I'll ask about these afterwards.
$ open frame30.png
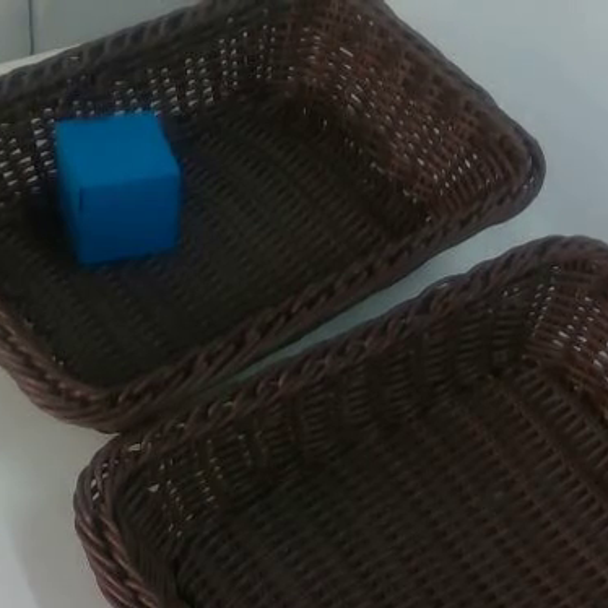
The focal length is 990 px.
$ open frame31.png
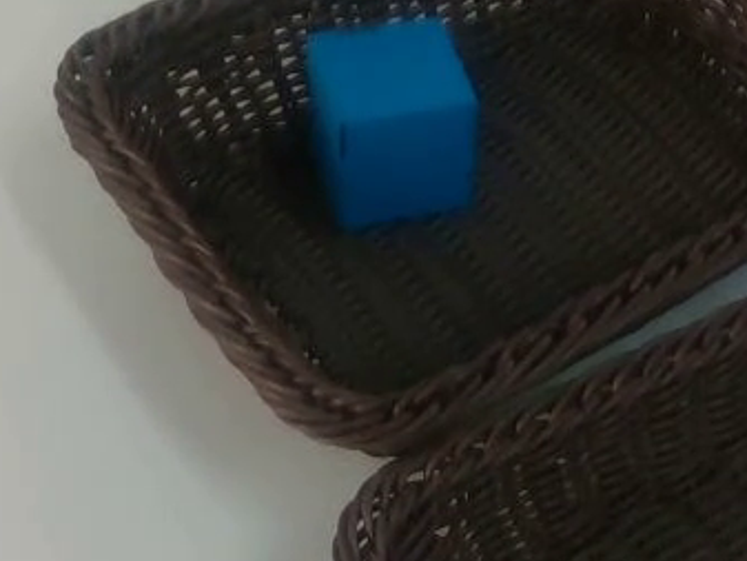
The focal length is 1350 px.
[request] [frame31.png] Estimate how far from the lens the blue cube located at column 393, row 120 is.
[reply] 46.2 cm
